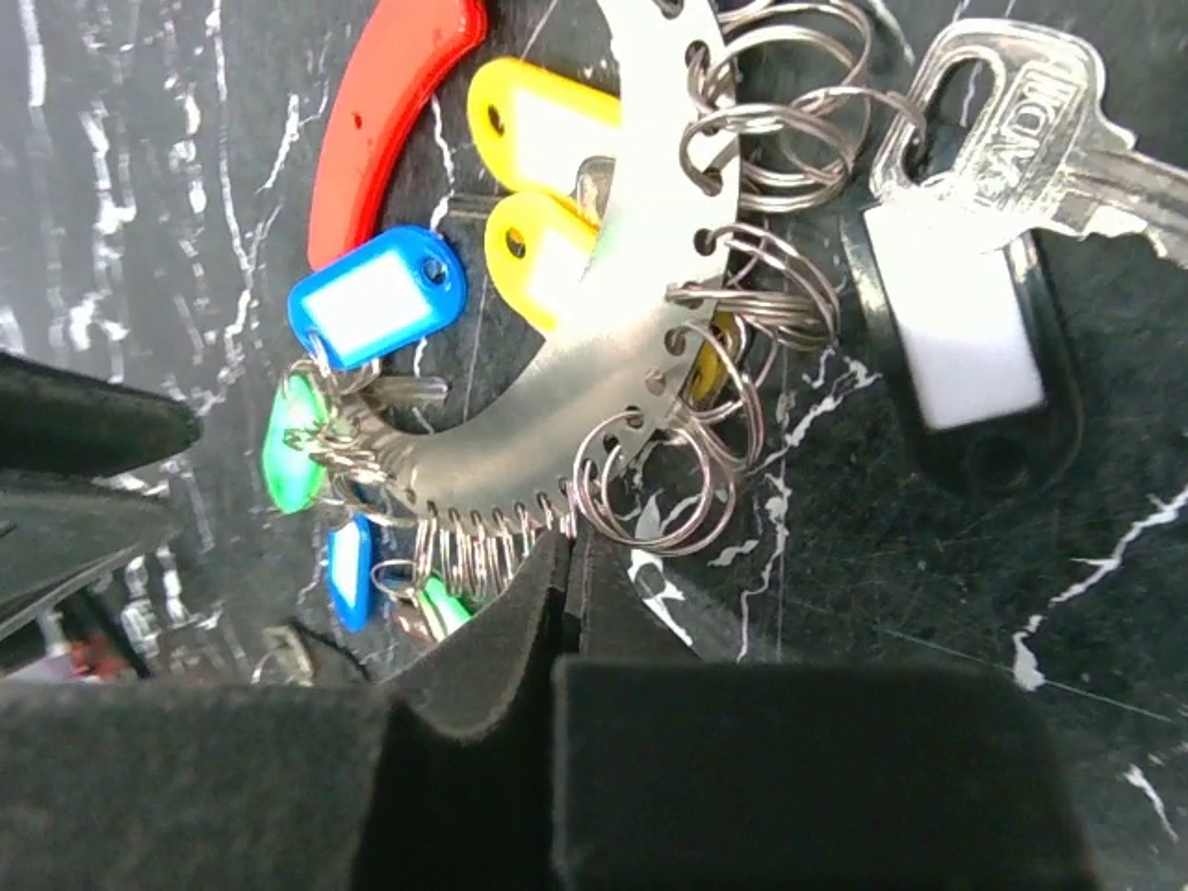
Query: the blue tag at pixel (381, 297) how wide
Answer in a sentence.
Result: Width-wise, the blue tag at pixel (381, 297) comes in at 2.2 centimetres.
Query: Estimate the camera's range to the blue tag at pixel (381, 297). Answer in a sentence.
Result: In this image, the depth of the blue tag at pixel (381, 297) is roughly 16.8 centimetres.
Query: what depth is the key at pixel (1055, 175) at
Answer in a sentence.
Result: The key at pixel (1055, 175) sits 9.2 centimetres from the camera.
Query: How far does the camera sit from the yellow tag at pixel (541, 119)? Answer in a sentence.
Result: The yellow tag at pixel (541, 119) is at a depth of 13.0 centimetres.
